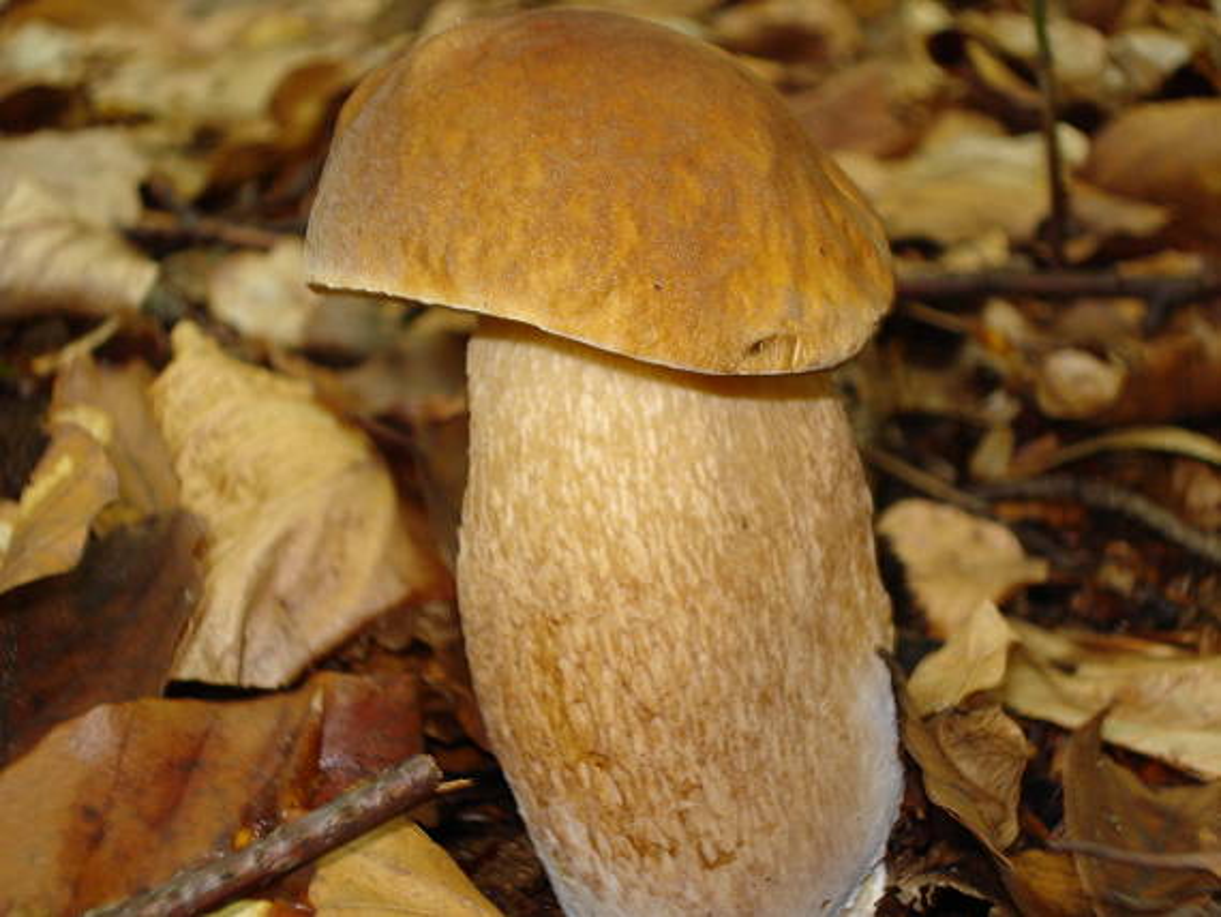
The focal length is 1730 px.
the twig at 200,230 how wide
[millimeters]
6 millimeters.
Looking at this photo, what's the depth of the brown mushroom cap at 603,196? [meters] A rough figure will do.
0.22 meters.
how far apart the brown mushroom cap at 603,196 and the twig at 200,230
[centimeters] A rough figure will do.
18 centimeters.
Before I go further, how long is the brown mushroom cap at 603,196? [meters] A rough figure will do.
0.07 meters.
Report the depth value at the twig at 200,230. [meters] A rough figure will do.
0.38 meters.
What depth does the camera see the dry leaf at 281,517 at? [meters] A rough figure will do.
0.28 meters.
